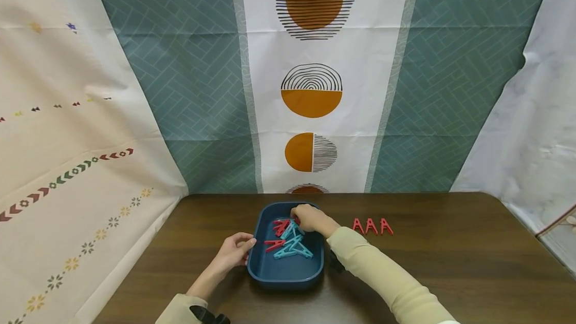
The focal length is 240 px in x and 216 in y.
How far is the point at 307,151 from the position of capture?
68.6cm

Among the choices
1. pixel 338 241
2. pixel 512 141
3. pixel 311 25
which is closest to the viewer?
pixel 338 241

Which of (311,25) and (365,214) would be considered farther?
(365,214)

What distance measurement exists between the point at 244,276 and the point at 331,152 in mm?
411

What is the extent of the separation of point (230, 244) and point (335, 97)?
45.0 cm

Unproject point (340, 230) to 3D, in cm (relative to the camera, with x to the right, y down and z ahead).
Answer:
(10.4, 15.2, 47.6)

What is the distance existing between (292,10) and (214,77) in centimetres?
23.2

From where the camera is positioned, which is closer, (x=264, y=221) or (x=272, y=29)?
(x=272, y=29)

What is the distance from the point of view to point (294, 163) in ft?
2.367

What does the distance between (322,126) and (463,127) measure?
36.9 cm

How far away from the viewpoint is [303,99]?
0.612 meters

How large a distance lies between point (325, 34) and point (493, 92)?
17.13 inches

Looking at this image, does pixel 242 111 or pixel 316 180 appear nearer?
pixel 242 111

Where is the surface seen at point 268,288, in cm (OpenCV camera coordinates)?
(-4.3, 30.8, 53.2)

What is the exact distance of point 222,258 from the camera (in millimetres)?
487

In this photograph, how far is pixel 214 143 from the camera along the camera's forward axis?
2.184ft

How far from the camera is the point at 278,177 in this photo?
0.762 meters

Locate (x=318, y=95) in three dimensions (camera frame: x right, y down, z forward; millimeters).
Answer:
(77, -185, 600)

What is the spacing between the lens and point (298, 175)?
0.753m

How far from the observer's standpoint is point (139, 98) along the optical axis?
0.572m

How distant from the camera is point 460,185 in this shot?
70.4cm

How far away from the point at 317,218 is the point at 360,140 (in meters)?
0.268

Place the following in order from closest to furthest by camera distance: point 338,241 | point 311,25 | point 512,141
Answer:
point 338,241
point 311,25
point 512,141
